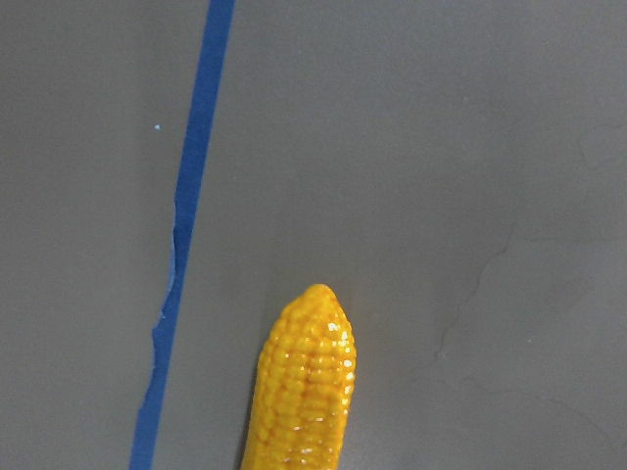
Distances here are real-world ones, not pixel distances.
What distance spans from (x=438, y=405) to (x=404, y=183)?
10.0 centimetres

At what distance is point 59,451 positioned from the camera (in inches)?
8.07

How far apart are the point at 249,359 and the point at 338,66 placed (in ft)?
0.425

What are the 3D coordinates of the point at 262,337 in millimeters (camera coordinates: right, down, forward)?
(-23, 45, 197)

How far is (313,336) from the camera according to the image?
166mm

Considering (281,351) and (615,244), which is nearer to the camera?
(281,351)

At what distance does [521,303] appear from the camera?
0.640 ft

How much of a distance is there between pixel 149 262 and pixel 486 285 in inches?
5.68

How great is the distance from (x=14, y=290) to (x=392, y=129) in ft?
0.574

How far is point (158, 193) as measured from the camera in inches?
7.41

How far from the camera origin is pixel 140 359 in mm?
199

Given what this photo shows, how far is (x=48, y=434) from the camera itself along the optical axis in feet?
0.669

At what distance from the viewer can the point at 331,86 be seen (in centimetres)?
18.2

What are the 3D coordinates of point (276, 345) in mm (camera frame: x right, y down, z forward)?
(-14, 42, 172)

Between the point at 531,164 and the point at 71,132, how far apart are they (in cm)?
19.0

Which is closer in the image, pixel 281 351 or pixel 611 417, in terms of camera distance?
pixel 281 351

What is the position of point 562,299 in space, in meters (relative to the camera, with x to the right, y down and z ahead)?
(0.108, 0.028, 0.195)

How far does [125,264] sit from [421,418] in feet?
0.480

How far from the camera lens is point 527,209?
189 millimetres

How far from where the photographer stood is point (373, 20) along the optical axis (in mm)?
179

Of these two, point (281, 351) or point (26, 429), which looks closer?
point (281, 351)
